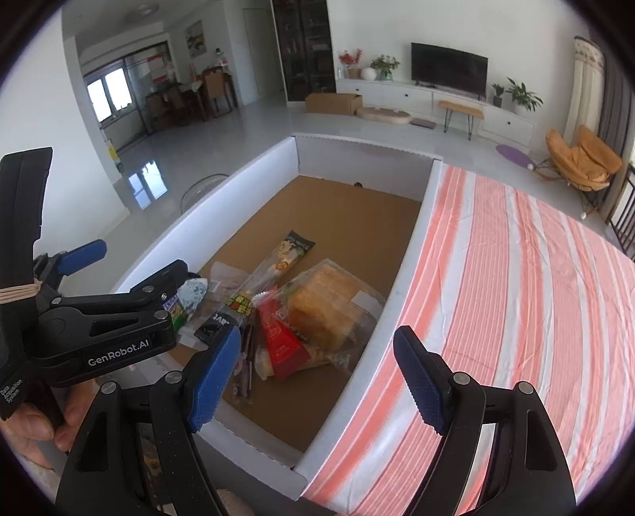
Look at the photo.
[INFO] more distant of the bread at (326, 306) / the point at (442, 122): the point at (442, 122)
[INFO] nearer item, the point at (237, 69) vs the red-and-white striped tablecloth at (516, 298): the red-and-white striped tablecloth at (516, 298)
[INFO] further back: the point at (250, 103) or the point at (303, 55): the point at (250, 103)
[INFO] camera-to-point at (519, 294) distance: 0.27 meters
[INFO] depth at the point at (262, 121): 2.65 meters
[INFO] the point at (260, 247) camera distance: 0.37 meters
